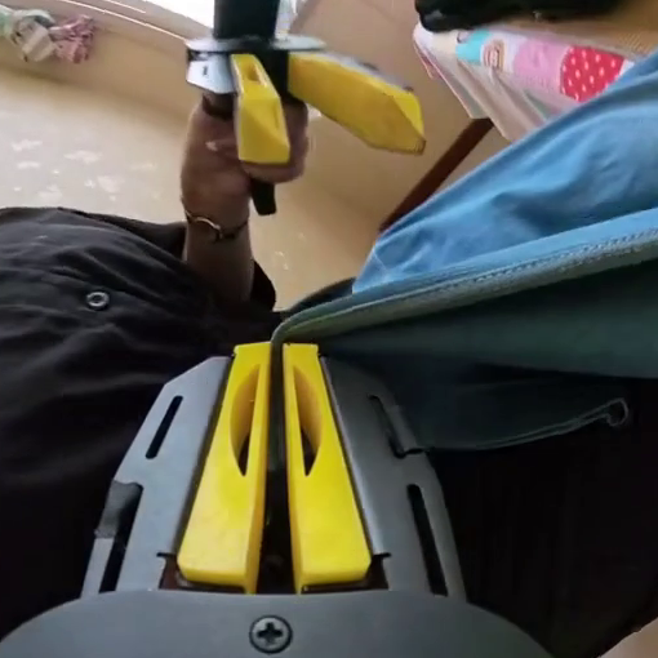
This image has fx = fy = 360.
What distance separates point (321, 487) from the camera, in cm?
Approximately 7.2 cm.
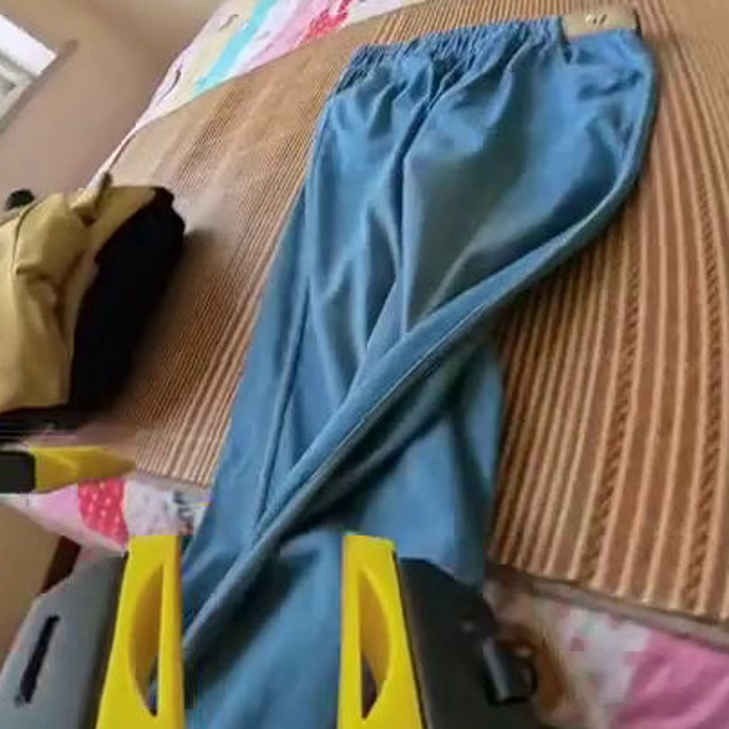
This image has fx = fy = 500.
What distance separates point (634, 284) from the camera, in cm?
Approximately 32.9 cm.
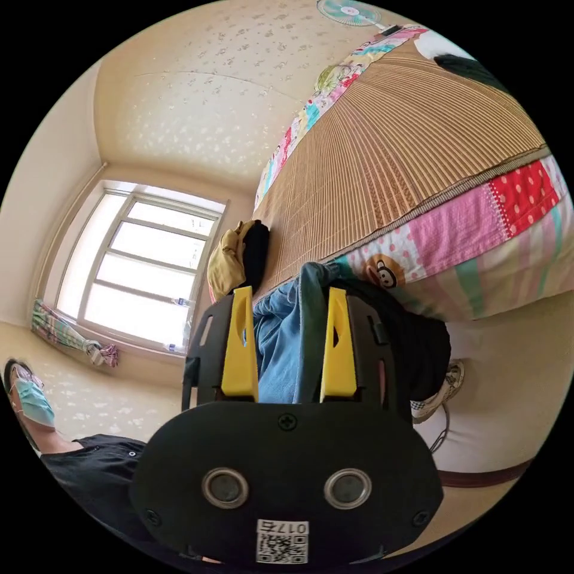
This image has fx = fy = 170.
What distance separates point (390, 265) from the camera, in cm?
Approximately 20.6 cm.
